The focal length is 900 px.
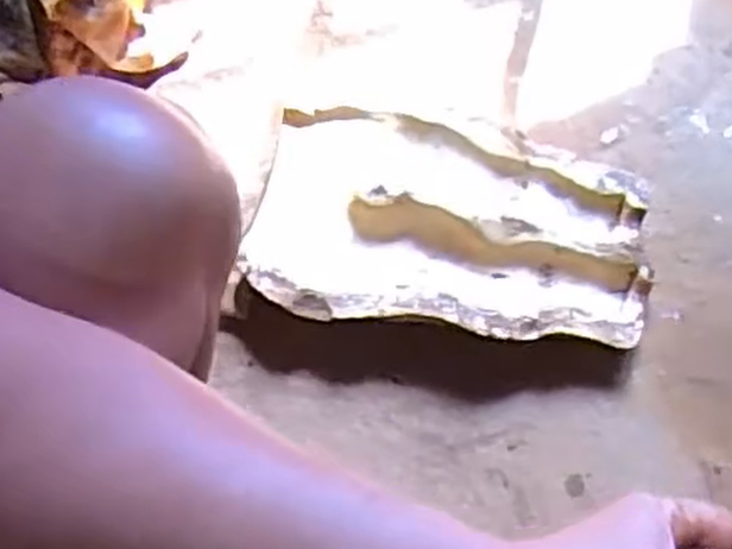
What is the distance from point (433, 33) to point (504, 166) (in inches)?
7.53

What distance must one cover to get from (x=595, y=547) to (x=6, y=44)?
69.8 cm

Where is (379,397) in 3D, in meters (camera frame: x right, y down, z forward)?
(0.013, 0.105, 0.785)

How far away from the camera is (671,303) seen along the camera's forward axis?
805 millimetres

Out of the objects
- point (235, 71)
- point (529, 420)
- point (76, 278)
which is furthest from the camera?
point (235, 71)

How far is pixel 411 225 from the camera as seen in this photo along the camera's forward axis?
79.6 cm

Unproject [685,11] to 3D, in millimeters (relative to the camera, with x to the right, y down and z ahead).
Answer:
(336, -278, 909)

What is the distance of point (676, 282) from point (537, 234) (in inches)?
5.71

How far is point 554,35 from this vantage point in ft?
2.960

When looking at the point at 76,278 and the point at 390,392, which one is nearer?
the point at 76,278

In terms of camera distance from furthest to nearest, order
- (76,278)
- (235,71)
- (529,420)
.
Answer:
(235,71)
(529,420)
(76,278)

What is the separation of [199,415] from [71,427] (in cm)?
4.7

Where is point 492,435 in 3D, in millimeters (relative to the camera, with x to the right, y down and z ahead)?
(110, 138, 773)

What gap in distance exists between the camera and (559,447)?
0.775 m

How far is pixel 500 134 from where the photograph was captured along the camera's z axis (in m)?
0.818

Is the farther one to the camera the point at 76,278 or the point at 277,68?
the point at 277,68

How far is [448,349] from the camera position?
0.797m

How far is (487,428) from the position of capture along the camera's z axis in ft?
2.541

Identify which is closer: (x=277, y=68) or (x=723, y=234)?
(x=723, y=234)

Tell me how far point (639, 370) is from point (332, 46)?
0.449 metres

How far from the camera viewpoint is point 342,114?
2.750ft

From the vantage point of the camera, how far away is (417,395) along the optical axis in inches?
31.40

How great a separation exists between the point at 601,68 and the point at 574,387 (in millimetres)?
325
